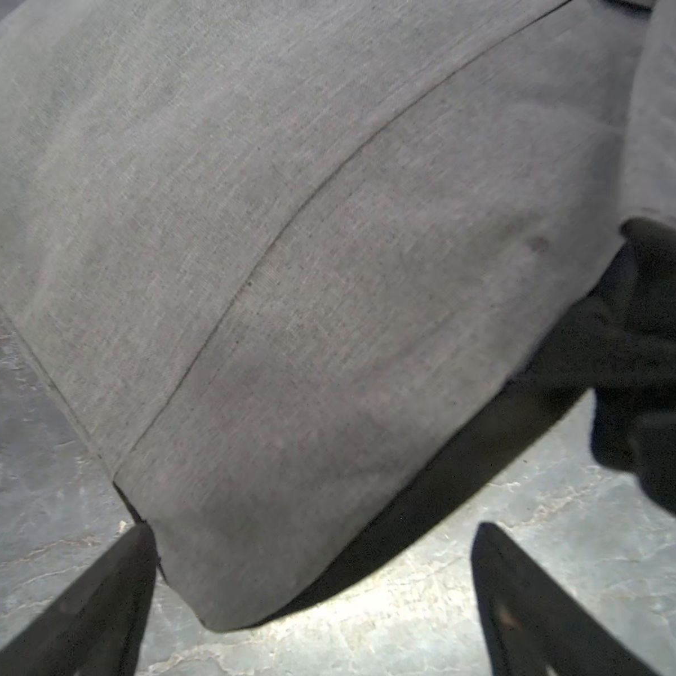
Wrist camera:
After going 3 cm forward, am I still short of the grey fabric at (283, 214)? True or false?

True.

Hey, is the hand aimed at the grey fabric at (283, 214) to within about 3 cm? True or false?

False.

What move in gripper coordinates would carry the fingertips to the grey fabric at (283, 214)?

Left: 0.5 cm, then up: 6.7 cm, then forward: 5.1 cm.

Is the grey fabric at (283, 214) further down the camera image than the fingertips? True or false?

False.

